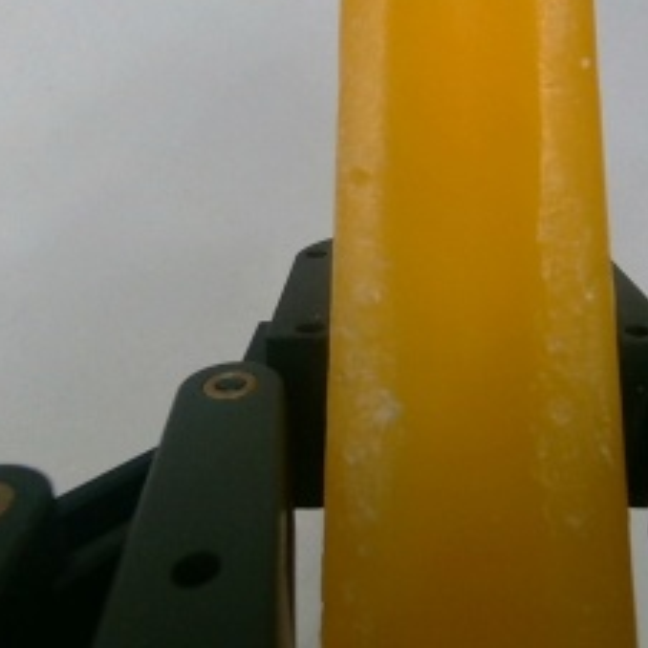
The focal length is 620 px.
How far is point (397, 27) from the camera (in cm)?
8.1
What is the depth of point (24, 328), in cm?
19.3
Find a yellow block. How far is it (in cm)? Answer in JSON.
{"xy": [477, 557], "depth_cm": 6.8}
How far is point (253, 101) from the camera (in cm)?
22.2
